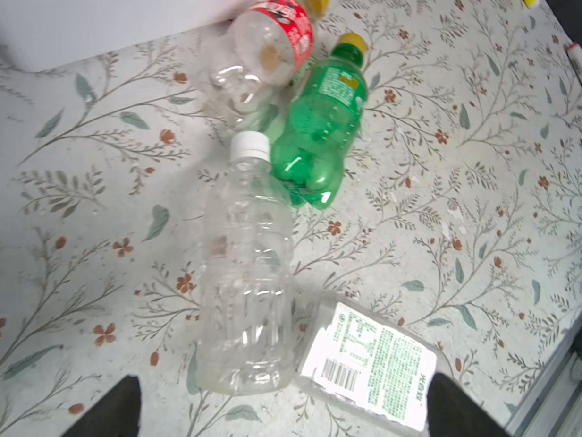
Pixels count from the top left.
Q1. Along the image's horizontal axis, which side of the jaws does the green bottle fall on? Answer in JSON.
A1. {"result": "right"}

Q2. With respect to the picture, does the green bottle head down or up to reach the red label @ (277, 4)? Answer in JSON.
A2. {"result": "up"}

